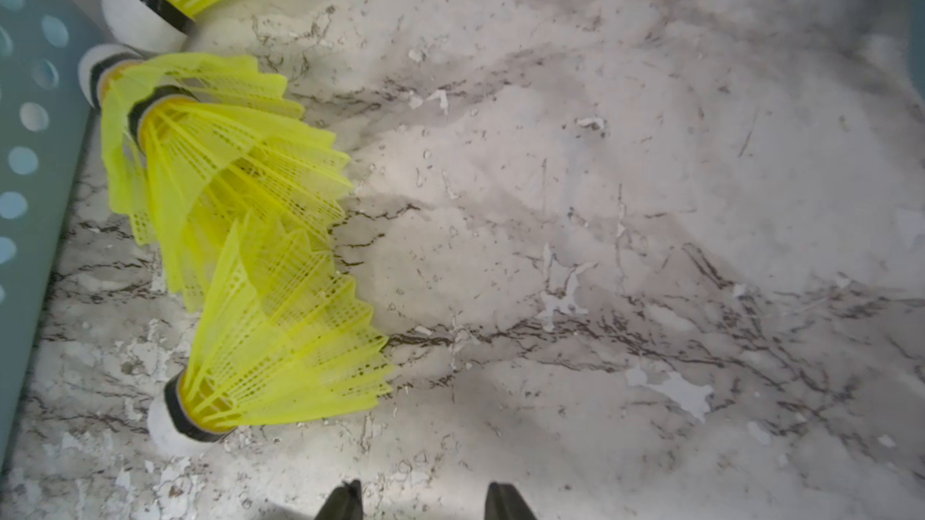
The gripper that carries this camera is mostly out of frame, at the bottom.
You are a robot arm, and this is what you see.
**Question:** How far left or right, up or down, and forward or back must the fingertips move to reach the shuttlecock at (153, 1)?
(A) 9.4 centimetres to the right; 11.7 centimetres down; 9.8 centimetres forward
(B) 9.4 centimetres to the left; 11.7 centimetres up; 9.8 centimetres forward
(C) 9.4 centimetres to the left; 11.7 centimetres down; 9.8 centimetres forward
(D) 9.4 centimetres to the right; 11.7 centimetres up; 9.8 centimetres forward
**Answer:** (B) 9.4 centimetres to the left; 11.7 centimetres up; 9.8 centimetres forward

